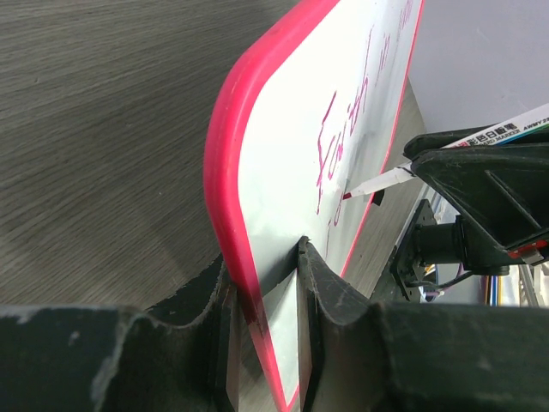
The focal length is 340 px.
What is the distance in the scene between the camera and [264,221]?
4.05 inches

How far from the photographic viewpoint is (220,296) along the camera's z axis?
0.285 feet

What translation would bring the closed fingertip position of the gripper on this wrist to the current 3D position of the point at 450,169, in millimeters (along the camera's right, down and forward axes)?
(98, -39, 32)

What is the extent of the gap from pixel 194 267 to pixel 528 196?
0.706 ft

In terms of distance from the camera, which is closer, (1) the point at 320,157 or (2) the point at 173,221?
(1) the point at 320,157

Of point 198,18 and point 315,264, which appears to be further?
point 198,18

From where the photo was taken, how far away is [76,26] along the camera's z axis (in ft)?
0.690

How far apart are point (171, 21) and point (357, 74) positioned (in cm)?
18.0

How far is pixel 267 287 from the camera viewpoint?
0.397 ft

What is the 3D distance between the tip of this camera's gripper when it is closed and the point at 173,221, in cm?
11.4

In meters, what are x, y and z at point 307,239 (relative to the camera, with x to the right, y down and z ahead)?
(0.013, 0.013, 0.141)

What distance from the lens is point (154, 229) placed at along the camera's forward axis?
0.229 meters

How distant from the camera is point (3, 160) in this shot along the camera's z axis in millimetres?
173

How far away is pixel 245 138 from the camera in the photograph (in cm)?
7.8

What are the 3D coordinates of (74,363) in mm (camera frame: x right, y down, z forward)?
(-18, 14, 31)

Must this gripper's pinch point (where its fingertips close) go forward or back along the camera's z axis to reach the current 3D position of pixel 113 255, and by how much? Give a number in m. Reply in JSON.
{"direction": "forward", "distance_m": 0.057}

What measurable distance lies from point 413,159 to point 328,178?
57mm

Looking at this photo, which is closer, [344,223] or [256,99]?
[256,99]

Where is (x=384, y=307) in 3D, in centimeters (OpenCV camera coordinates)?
(1.3, 1.2, 4.0)

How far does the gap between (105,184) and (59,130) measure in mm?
40

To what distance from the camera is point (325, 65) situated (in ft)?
0.374

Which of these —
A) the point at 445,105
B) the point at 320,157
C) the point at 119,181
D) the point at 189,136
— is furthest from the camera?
the point at 445,105

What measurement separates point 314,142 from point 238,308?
66mm

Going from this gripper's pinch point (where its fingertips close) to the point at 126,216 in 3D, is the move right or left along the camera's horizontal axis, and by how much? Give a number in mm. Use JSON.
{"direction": "left", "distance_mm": 92}

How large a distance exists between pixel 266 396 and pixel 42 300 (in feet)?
0.612

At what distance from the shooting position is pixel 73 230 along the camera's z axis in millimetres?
192

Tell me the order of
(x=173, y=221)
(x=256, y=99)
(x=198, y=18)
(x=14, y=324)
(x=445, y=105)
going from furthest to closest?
(x=445, y=105)
(x=198, y=18)
(x=173, y=221)
(x=256, y=99)
(x=14, y=324)
